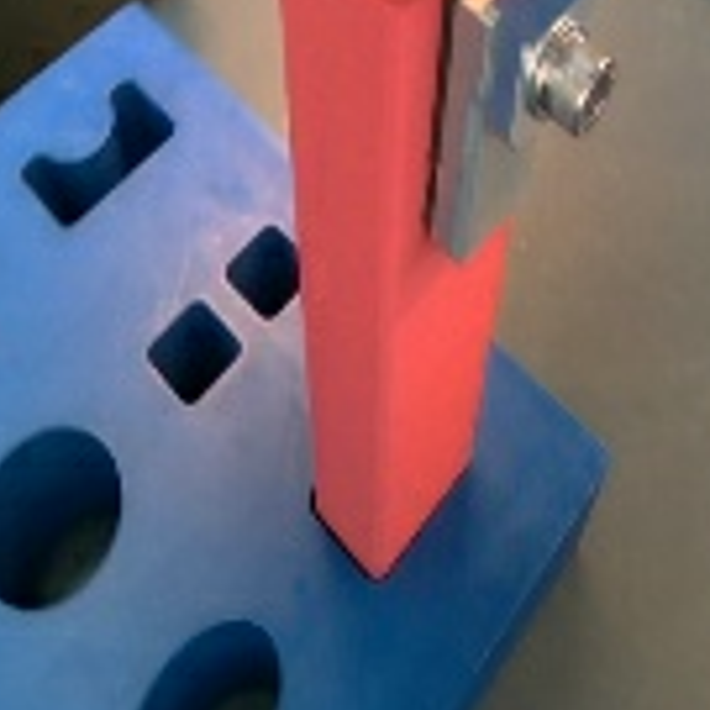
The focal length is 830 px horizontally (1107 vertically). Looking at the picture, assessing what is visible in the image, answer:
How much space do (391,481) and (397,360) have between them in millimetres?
38

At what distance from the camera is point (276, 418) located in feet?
0.83

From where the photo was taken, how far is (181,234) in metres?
0.28

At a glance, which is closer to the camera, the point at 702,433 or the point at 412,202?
the point at 412,202

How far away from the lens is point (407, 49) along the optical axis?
11.7cm

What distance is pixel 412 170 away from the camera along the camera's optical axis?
5.32 inches

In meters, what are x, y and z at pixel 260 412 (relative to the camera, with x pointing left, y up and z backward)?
(0.029, -0.013, -0.254)

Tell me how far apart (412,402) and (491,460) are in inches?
2.76

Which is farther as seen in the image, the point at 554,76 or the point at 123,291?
the point at 123,291

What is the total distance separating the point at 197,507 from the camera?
24.1 cm

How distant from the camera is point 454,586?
0.23 meters

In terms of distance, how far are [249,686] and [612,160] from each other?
8.87 inches

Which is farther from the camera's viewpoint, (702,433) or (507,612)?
(702,433)

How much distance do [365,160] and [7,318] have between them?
0.587 feet

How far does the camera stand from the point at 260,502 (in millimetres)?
242

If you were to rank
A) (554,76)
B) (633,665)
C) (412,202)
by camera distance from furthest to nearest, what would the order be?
(633,665) > (412,202) > (554,76)

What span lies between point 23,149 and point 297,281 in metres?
0.11

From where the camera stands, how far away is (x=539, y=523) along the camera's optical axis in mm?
238

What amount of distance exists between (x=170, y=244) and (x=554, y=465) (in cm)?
13.8

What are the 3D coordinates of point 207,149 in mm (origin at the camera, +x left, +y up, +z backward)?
(54, 56, -299)

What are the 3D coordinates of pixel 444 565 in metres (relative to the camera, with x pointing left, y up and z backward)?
(-0.025, -0.044, -0.234)

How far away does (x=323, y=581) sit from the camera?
232mm

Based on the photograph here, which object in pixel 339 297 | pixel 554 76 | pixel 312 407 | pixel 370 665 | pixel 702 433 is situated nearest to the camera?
pixel 554 76
